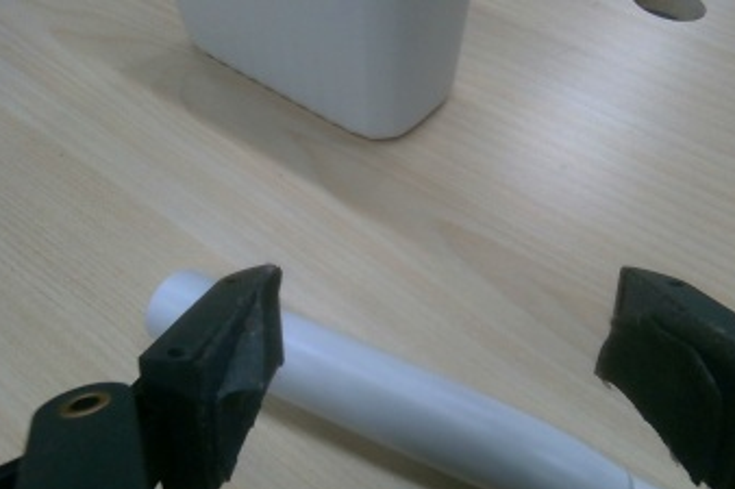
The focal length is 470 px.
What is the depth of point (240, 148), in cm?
21.6
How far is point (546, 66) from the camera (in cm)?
26.8
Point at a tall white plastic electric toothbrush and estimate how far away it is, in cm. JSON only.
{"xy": [420, 414], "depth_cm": 13.4}
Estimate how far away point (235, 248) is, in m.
0.186
